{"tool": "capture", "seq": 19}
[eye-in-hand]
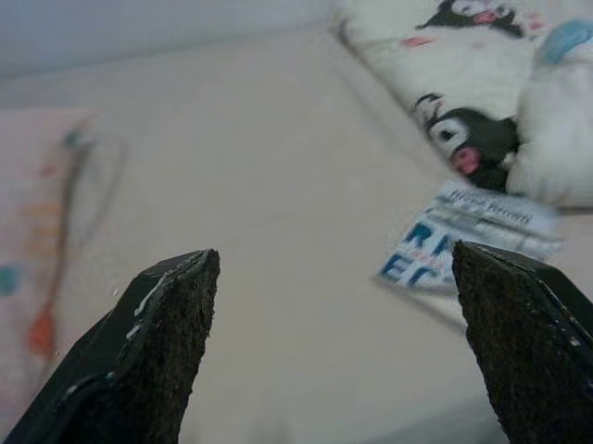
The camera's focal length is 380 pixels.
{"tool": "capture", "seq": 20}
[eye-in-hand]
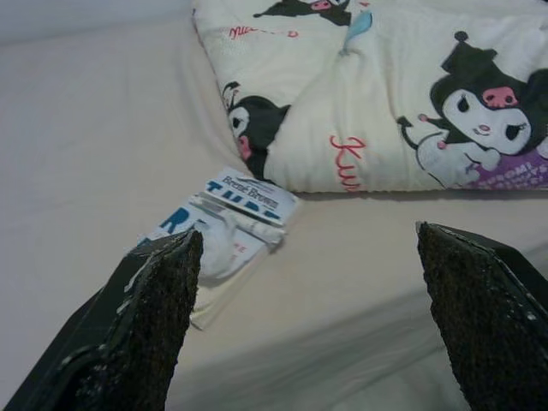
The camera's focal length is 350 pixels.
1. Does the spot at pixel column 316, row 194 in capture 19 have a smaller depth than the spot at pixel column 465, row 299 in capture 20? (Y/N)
N.
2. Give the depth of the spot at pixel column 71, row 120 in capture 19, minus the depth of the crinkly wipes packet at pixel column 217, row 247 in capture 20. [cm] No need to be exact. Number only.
10
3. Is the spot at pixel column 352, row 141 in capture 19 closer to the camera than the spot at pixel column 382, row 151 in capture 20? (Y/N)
N.
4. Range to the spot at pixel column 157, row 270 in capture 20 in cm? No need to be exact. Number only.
7
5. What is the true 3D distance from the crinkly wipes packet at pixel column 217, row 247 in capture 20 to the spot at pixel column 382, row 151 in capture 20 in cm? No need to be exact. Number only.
24
